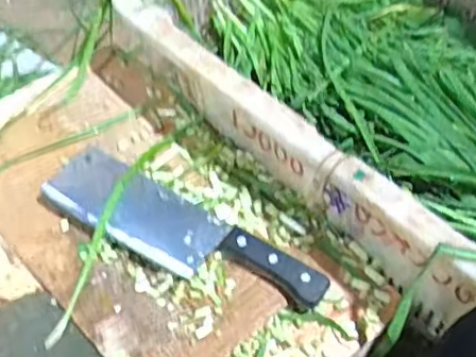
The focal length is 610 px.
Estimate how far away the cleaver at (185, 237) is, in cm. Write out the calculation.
Edges: (60, 168), (315, 307)
True span ~ 26.0 cm
Span in the image = sqrt((315 - 60)**2 + (307 - 168)**2) = 290 px
Depth = focal length * true span / span in the image = 610 * 26.0 / 290 = 54.7 cm
